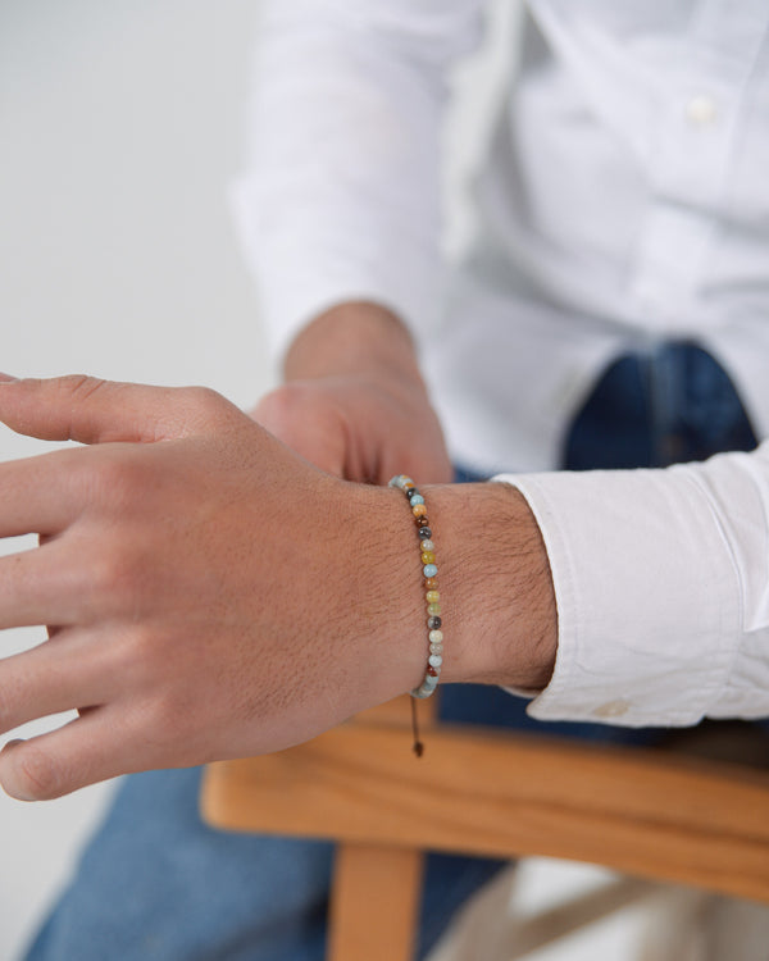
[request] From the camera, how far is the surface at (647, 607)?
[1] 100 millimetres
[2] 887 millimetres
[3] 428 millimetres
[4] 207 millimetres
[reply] [3]
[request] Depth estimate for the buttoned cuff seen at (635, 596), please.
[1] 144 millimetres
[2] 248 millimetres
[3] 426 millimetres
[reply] [3]
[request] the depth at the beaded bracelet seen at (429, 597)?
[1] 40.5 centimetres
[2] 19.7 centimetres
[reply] [1]
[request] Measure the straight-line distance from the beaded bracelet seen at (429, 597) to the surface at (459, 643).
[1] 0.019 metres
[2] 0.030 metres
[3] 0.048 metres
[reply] [1]
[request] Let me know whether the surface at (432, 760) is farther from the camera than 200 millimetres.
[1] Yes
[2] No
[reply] [1]
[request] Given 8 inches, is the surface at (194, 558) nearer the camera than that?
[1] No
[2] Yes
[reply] [1]
